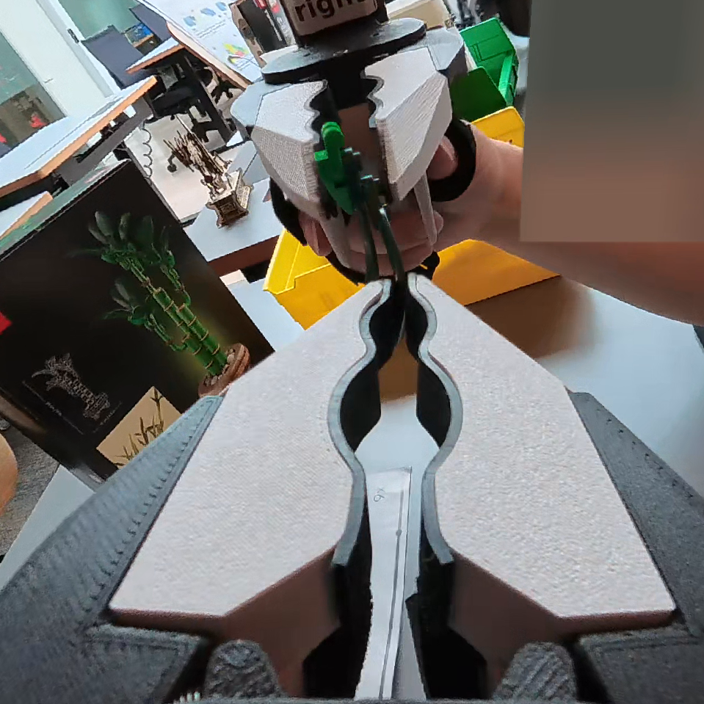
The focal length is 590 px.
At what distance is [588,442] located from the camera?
8.4cm

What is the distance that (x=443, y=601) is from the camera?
7.7 cm

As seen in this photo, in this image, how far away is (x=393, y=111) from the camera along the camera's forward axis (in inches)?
6.68

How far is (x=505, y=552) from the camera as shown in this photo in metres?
0.070

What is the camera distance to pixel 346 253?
22.8 cm

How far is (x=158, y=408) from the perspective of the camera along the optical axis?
508 millimetres

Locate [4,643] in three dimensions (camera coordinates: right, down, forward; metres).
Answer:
(-0.036, 0.030, 0.067)

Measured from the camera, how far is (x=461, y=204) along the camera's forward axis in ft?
0.951

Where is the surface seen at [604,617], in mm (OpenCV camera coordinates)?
(28, 29, 62)

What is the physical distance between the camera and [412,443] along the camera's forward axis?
48.8 centimetres

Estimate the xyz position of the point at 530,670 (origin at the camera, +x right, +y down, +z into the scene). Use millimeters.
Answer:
(18, 31, 58)

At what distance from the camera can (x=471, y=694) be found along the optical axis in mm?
330
